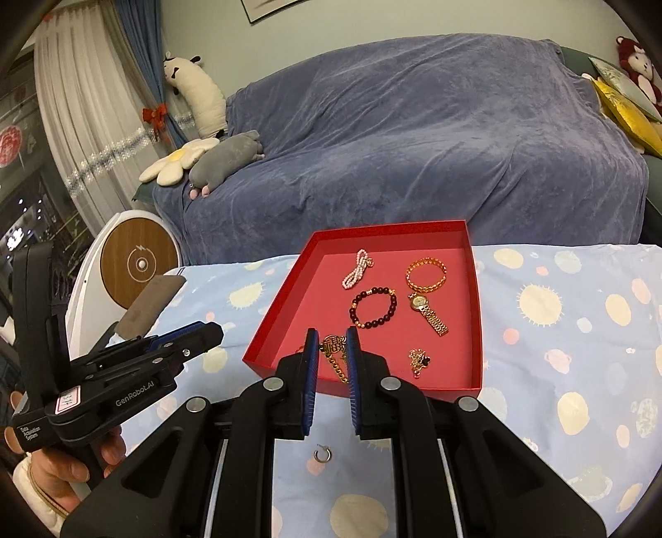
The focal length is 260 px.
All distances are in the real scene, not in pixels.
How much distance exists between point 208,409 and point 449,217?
77.1cm

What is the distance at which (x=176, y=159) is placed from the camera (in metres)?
1.12

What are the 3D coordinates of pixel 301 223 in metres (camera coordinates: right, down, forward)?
(-0.106, -0.163, 0.900)

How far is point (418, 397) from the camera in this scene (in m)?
0.07

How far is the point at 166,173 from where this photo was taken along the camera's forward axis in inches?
41.58

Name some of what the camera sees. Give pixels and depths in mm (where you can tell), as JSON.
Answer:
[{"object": "red tray", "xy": [315, 298], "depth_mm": 367}, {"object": "round pendant", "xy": [333, 346]}]

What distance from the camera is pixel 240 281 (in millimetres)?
455

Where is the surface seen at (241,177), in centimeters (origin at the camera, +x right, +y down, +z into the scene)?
(-40.5, -41.3, 105.1)

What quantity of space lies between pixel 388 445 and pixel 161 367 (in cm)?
19.8

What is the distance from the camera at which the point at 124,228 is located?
86.5 cm

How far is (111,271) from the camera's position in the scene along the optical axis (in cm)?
81.1

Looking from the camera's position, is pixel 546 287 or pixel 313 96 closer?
pixel 546 287

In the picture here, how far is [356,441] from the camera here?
200 mm

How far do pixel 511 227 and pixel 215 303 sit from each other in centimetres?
80.6

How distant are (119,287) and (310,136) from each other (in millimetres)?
1141

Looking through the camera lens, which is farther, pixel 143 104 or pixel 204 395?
pixel 143 104

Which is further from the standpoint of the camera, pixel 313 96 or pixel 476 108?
pixel 313 96

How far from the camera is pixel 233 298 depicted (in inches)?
16.61
